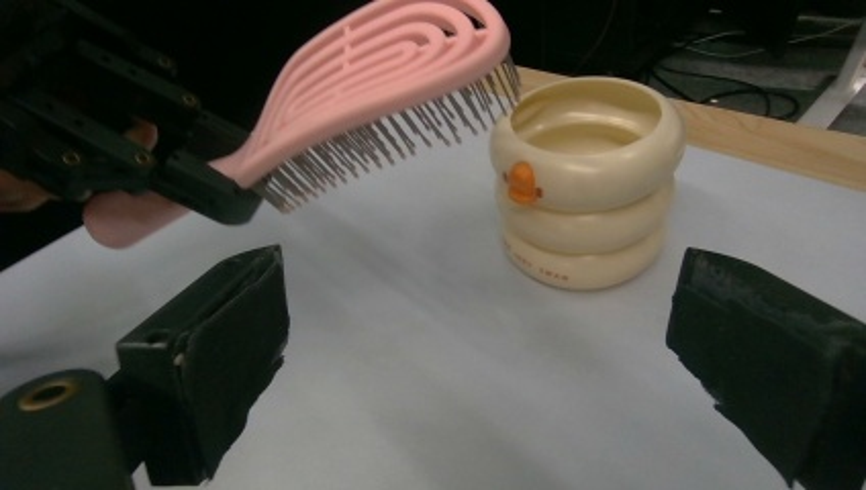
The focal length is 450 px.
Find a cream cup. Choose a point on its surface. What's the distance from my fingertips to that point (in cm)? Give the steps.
Where the fingertips would meet: pixel (467, 270), depth: about 11.2 cm
Cream cup: pixel (585, 182), depth: about 21.5 cm
Ahead = object depth - fingertip depth = 21.5 - 11.2 = 10.3 cm
Right of the fingertips: about 6.5 cm
Down from the fingertips: about -3.6 cm
Distance = sqrt(ahead^2 + right^2 + down^2) = sqrt(10.3^2 + 6.5^2 + (-3.6)^2) = 12.7 cm
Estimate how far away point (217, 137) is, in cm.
20.2
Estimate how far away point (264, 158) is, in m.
0.163
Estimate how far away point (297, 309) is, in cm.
31.6
